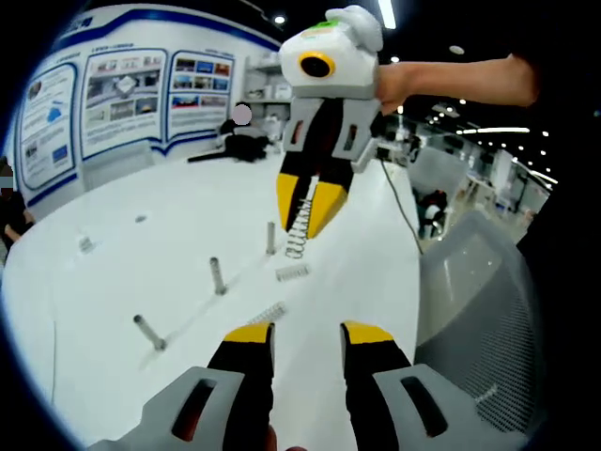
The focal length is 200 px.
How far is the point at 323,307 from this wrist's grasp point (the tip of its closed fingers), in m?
0.15

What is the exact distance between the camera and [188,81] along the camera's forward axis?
1486 mm

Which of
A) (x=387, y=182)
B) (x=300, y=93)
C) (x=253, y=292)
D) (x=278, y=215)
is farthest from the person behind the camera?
(x=387, y=182)

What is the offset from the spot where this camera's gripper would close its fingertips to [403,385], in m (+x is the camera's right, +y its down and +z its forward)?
(0.033, -0.002, -0.066)

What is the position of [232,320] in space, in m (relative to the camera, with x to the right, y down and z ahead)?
(-0.088, 0.111, 0.215)

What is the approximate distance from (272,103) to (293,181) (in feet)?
10.23

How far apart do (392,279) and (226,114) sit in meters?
2.82

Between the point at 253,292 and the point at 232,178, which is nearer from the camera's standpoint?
the point at 253,292

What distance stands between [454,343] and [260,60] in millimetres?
3320

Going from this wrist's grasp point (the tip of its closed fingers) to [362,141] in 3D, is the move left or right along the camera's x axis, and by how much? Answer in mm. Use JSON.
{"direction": "right", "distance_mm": 42}

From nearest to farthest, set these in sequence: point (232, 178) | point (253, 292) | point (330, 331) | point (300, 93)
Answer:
point (300, 93), point (330, 331), point (253, 292), point (232, 178)

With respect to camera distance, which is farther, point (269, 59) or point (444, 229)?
point (269, 59)

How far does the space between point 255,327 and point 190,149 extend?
255.7 centimetres

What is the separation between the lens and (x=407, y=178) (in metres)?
1.09

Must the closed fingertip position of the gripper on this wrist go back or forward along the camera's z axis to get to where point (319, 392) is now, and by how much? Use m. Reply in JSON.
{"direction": "forward", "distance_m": 0.037}

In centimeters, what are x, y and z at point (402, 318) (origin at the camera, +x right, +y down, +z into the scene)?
(14.2, 12.7, 24.3)

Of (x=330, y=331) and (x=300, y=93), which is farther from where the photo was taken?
(x=330, y=331)

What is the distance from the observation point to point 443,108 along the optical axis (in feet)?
12.03

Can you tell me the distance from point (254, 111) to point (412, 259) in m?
3.12

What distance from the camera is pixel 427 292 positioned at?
30.7 centimetres

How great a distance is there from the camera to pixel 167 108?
145.9 centimetres

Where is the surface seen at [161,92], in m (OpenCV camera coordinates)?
(-1.481, -1.423, 1.281)

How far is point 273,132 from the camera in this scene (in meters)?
2.36

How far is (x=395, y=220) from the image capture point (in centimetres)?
52.4

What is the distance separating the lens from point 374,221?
49.7cm

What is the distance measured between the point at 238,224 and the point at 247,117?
2574mm

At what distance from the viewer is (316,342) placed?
0.21 meters
